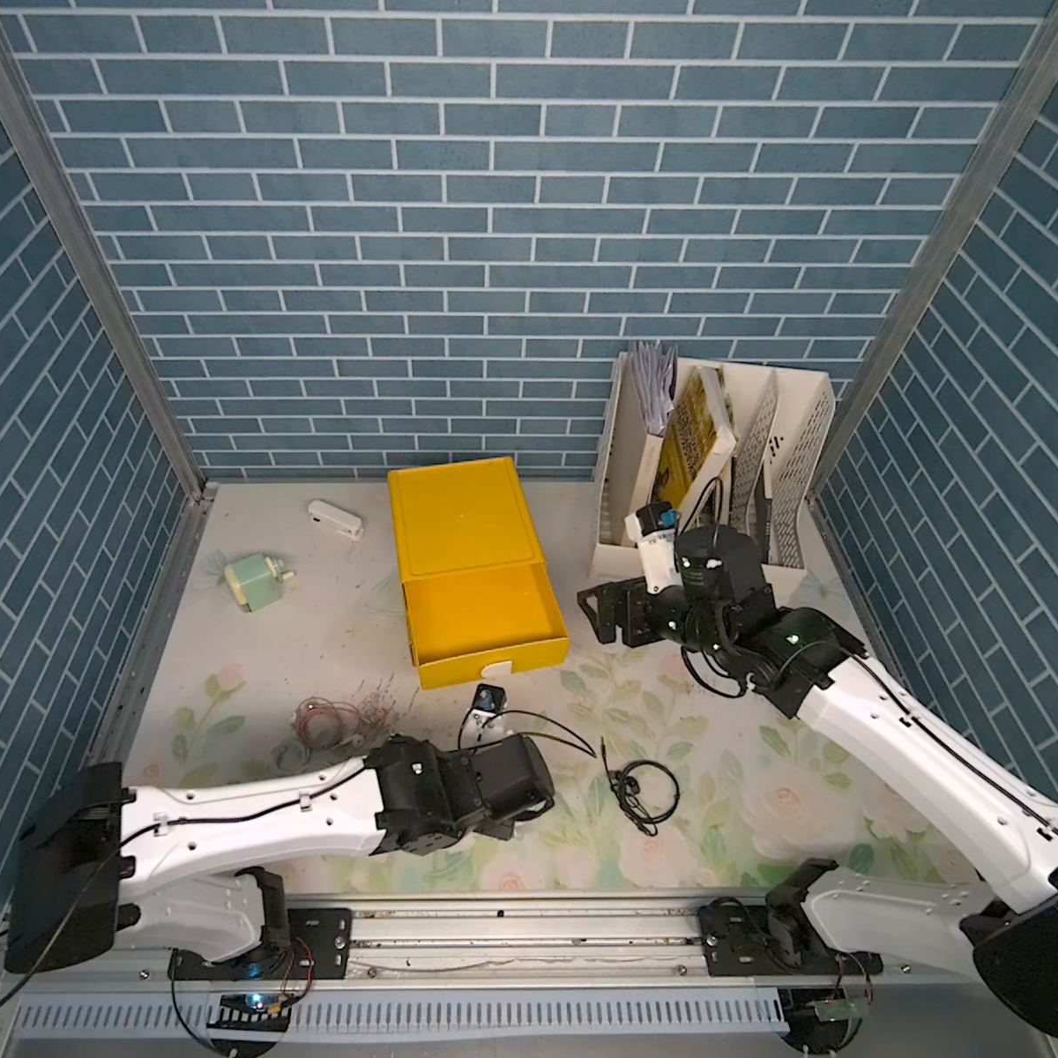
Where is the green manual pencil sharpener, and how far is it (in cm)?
(257, 579), 99.7 cm
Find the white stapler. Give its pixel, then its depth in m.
(322, 513), 1.151 m
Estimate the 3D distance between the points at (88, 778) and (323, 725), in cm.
50.7
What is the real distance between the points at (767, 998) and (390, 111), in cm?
112.2
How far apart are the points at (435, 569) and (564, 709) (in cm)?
30.0
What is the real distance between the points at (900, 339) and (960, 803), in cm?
82.6
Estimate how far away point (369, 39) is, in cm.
73.8
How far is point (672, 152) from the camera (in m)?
0.829
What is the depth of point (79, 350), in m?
0.931
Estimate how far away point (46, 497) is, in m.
0.848
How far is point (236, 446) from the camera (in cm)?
121.5
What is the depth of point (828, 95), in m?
0.783
